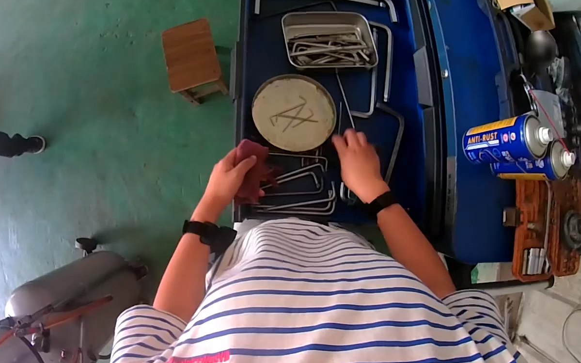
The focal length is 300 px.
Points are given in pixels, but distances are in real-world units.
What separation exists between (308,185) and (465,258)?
13.55 inches

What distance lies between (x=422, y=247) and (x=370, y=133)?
0.309m

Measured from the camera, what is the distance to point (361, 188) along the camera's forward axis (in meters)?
0.509

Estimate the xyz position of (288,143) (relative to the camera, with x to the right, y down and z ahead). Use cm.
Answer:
(-0.3, -7.7, 61.3)

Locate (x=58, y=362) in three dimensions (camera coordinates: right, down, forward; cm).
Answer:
(-71.1, 54.0, 58.1)

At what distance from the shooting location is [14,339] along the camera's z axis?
428 mm

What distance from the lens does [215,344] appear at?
0.610ft

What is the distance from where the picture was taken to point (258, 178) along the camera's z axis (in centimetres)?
53.5

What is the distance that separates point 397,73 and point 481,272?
73.8cm

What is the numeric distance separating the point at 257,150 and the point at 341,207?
0.220m

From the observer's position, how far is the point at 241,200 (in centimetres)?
51.4

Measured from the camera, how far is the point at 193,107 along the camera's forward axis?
1317 millimetres

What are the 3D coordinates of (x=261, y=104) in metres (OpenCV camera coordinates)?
(-0.057, -0.165, 0.618)

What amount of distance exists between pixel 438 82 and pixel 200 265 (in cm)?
54.4

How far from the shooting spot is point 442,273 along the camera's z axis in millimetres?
392

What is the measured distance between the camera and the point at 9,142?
1140 millimetres

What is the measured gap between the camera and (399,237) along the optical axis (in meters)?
0.430
